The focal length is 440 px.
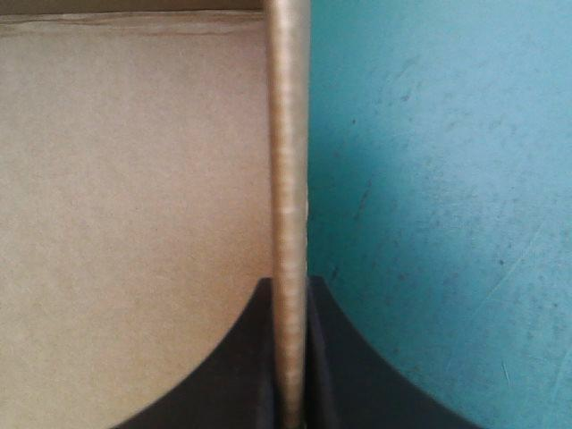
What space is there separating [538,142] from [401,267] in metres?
0.100

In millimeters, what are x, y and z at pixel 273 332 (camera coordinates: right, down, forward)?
(-2, 28, 89)

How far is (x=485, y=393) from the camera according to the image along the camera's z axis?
234mm

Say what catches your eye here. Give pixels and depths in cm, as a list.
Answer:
- teal-green cover (447, 179): 25.3 cm

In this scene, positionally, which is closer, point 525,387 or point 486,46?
point 525,387

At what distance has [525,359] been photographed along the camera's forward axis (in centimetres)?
23.0

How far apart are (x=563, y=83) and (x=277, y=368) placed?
23.7 centimetres

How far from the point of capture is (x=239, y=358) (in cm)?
7.9

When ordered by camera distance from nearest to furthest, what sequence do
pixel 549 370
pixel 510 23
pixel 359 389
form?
pixel 359 389
pixel 549 370
pixel 510 23

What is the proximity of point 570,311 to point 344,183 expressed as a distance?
135 millimetres

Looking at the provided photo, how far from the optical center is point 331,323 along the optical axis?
93 millimetres

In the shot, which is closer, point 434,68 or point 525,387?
point 525,387

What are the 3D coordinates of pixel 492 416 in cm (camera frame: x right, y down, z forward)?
(10.7, 11.5, 23.1)

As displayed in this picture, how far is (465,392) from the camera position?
0.777 ft

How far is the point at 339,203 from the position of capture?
0.272m

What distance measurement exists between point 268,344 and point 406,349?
188 millimetres

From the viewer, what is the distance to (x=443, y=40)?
0.861 feet

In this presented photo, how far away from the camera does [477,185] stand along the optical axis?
247 mm
